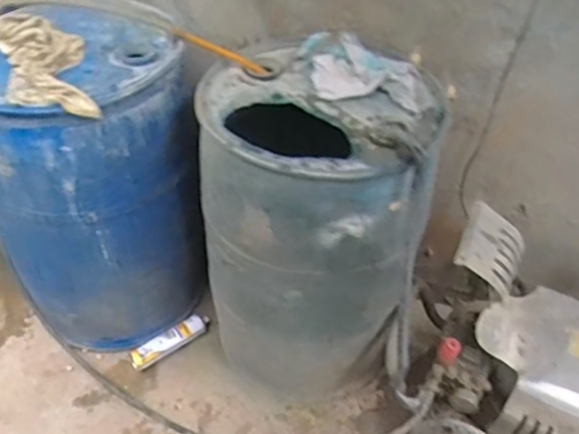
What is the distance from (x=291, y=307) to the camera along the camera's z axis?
135.3 cm

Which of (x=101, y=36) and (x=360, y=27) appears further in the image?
(x=360, y=27)

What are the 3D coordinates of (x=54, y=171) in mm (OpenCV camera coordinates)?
(-515, -99, 1227)

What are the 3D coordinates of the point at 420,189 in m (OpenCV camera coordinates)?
(0.264, -0.055, 1.139)

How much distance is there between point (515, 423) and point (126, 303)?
105.1cm

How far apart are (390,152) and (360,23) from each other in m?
0.568

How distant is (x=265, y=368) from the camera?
5.036 feet

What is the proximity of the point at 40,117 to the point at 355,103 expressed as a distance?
0.671 meters

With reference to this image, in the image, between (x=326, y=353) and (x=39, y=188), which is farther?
(x=326, y=353)

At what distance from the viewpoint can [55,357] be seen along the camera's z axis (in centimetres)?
170.1

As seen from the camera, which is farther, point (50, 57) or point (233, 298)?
point (233, 298)

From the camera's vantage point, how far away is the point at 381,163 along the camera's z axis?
1.097 metres

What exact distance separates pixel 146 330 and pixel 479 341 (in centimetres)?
94.0

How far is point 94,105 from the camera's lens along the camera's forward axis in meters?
1.166

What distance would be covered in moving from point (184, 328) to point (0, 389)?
54.7 centimetres

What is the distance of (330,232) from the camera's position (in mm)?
1164

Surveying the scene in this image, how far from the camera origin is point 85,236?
1370mm

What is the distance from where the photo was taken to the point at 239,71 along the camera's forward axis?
133.2 cm

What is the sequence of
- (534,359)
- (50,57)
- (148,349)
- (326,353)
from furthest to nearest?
(148,349) → (326,353) → (534,359) → (50,57)

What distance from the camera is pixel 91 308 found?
1.575 metres

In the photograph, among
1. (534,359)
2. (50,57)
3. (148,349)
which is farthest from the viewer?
(148,349)

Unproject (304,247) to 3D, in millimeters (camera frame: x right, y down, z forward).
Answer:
(32, 65, 1202)

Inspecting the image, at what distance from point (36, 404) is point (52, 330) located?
0.208m
